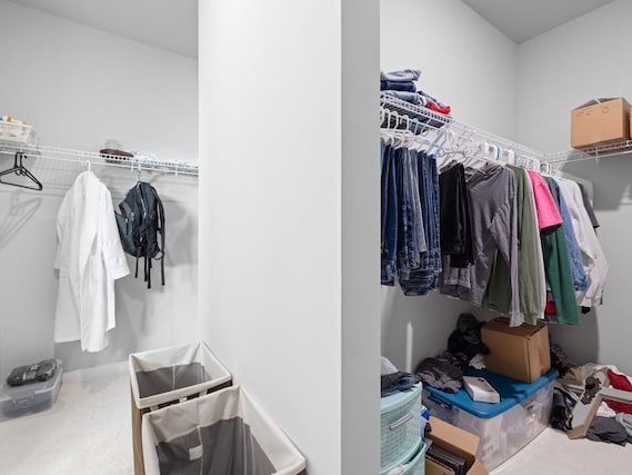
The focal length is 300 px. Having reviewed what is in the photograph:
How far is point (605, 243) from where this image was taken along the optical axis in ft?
7.81

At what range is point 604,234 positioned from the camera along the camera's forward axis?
2386 mm

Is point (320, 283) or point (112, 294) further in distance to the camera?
point (112, 294)

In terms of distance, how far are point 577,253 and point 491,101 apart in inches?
57.9

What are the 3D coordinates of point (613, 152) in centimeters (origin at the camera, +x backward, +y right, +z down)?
(-223, 215, -61)

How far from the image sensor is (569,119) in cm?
253

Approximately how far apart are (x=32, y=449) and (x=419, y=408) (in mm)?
2030

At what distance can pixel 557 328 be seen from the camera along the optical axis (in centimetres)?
258

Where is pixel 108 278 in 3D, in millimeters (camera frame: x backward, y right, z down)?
(-2192, -1531, 302)

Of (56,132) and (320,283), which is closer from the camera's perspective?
(320,283)

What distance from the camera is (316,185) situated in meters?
0.68

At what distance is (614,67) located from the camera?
2328 mm

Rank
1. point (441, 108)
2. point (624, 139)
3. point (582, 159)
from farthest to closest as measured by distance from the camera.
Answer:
1. point (582, 159)
2. point (624, 139)
3. point (441, 108)

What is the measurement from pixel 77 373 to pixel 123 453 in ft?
3.81

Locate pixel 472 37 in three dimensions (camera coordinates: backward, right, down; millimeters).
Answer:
(-2385, 1219, -1562)

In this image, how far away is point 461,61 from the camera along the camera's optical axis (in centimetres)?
231

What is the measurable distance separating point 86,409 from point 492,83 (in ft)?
12.9

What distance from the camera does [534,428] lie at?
1859 millimetres

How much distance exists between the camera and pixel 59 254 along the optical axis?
7.15 feet

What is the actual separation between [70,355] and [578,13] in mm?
4849

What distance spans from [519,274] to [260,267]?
1336 mm

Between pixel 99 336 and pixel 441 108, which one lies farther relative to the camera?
pixel 99 336

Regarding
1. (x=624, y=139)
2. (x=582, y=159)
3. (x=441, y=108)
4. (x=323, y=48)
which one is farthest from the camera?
(x=582, y=159)
